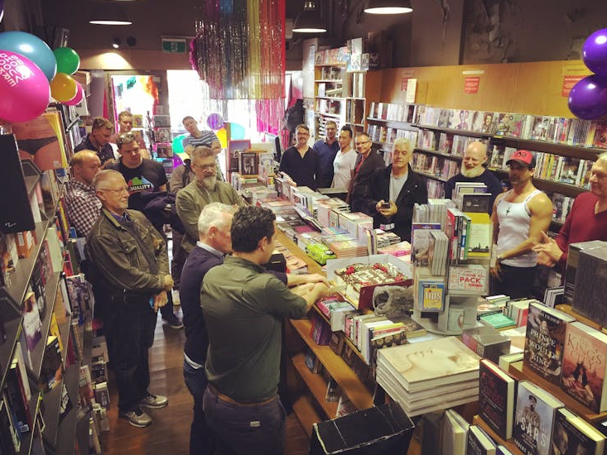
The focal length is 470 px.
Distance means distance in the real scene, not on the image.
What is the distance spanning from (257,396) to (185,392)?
1935mm

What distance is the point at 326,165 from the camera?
7.11 meters

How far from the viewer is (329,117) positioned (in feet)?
35.0

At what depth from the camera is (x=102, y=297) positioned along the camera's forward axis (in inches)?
155

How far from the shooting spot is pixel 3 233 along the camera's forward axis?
80.0 inches

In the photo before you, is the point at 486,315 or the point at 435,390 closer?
the point at 435,390

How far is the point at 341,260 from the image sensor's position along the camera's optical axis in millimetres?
3022

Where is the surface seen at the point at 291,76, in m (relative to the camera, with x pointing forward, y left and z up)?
(12.28, 0.30, 3.98)

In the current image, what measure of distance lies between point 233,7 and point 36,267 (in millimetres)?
3164

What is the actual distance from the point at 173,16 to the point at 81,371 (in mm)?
8921

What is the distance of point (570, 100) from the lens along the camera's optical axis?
4.37 metres

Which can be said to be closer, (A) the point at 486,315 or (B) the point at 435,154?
(A) the point at 486,315

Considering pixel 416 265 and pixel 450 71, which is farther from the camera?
pixel 450 71

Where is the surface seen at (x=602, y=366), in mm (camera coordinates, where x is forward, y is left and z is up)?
(1473, -949, -443)

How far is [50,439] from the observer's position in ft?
7.24

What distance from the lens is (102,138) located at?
5868 mm

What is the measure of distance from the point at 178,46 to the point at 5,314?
9.57 meters

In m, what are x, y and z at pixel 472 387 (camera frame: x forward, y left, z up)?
(1.97, -0.72, -0.68)

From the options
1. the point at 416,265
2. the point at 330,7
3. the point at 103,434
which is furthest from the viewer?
the point at 330,7

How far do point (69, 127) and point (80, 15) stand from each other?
491 cm

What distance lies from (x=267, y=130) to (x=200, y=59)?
1204mm

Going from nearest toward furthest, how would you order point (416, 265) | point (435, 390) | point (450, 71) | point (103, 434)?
point (435, 390)
point (416, 265)
point (103, 434)
point (450, 71)

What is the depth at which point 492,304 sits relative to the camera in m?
2.64
